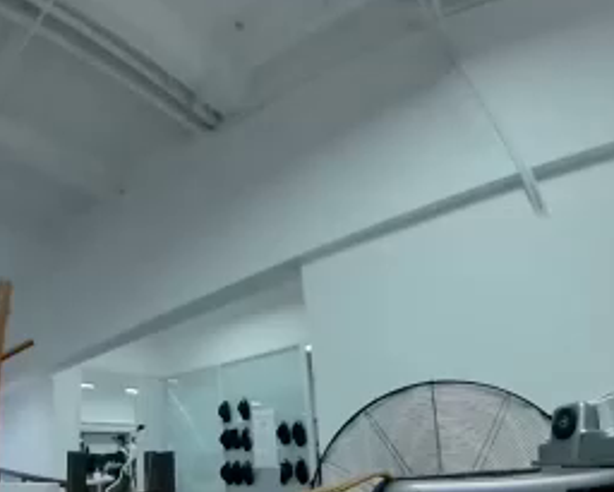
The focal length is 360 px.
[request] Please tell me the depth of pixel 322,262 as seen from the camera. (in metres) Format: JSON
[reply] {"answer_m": 1.77}
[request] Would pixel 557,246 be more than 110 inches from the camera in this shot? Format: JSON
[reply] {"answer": false}
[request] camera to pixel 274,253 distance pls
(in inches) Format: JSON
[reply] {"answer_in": 74}
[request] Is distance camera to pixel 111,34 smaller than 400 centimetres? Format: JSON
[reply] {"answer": true}
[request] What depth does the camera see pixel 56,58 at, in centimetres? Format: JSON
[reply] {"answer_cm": 203}
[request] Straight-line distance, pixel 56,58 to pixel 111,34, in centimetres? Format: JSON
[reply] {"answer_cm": 55}
